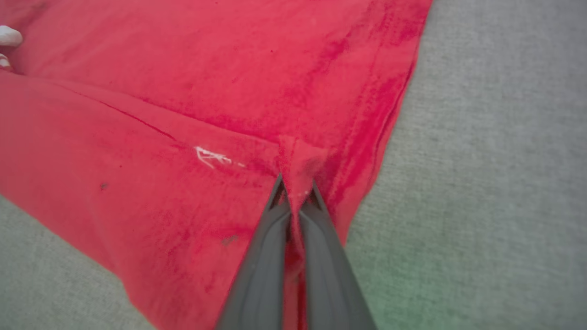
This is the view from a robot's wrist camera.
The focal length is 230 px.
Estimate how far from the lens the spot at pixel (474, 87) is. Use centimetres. Looks like 10.7 centimetres.
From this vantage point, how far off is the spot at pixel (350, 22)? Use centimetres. Estimated at 13.0 centimetres.
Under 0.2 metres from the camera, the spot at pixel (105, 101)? yes
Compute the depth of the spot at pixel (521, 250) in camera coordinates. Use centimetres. Roughly 8.4 centimetres from the viewpoint.
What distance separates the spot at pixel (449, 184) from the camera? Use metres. The camera is 0.095 metres from the spot at pixel (449, 184).
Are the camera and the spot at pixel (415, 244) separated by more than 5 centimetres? yes
